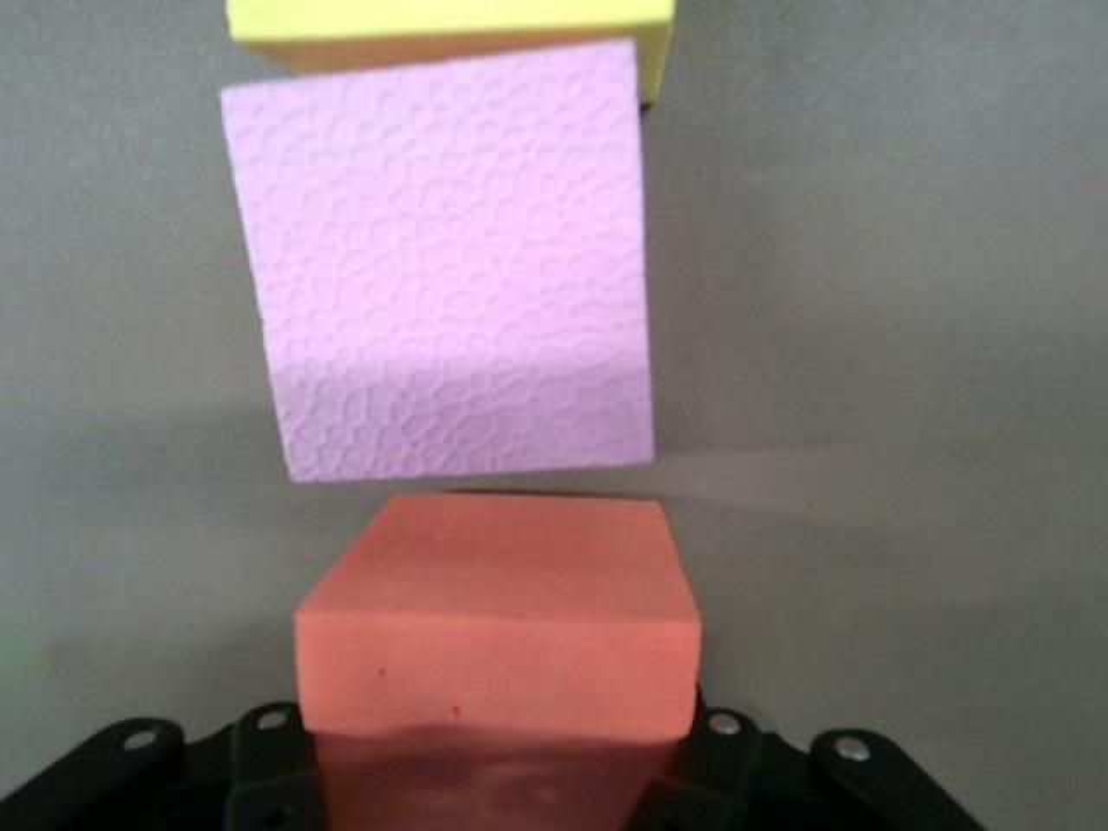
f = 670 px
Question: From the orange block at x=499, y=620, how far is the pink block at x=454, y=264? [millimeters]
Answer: They're about 55 mm apart.

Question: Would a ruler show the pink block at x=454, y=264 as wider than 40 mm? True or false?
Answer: True

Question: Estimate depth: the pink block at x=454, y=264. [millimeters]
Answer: 99 mm, roughly.

